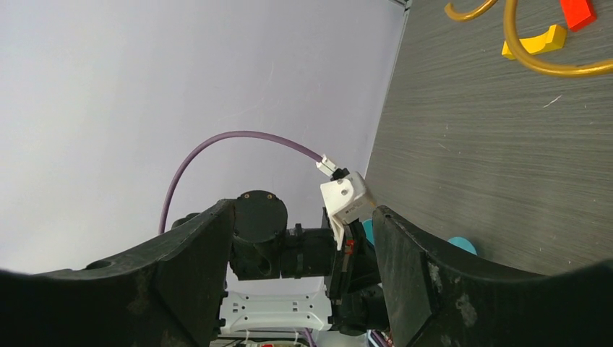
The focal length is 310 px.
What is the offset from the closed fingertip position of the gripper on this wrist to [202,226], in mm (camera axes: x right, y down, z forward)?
(-33, 1, -42)

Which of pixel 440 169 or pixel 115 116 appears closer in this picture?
pixel 440 169

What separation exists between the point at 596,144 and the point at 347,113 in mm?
584

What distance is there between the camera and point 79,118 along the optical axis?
2.172 ft

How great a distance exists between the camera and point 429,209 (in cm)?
60.0

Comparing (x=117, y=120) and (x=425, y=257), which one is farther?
(x=117, y=120)

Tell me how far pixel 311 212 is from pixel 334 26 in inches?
20.15

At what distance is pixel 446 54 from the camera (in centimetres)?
64.3

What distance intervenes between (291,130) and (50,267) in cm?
64.0

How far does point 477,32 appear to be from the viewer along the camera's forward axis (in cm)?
57.9

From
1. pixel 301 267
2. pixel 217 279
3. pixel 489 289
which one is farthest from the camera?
pixel 301 267

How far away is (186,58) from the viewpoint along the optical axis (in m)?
0.719

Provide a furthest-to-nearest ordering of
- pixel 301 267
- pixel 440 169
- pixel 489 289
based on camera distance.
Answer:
1. pixel 440 169
2. pixel 301 267
3. pixel 489 289

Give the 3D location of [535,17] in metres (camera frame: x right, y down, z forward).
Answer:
(0.350, -0.242, 0.477)

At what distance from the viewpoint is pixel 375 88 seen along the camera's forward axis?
907 mm

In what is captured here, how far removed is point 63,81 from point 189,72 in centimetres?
24.9

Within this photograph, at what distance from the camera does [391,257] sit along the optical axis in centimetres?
11.3

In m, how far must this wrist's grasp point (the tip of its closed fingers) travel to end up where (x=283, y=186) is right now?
0.708

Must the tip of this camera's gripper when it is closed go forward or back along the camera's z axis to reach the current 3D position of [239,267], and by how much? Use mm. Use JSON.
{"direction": "forward", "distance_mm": 183}

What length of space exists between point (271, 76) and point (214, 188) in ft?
1.048

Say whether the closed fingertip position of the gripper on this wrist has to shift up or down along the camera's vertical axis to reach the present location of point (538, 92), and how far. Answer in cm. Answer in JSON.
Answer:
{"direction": "up", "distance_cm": 13.5}

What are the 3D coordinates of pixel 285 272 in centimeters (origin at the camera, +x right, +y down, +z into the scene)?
(-2.5, 10.9, 34.8)

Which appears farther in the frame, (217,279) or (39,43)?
(39,43)

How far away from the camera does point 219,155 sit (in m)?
0.782

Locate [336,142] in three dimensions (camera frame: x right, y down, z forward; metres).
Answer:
(0.080, -0.092, 0.889)

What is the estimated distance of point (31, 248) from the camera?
0.671 m

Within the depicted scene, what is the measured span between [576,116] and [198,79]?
70.8 cm
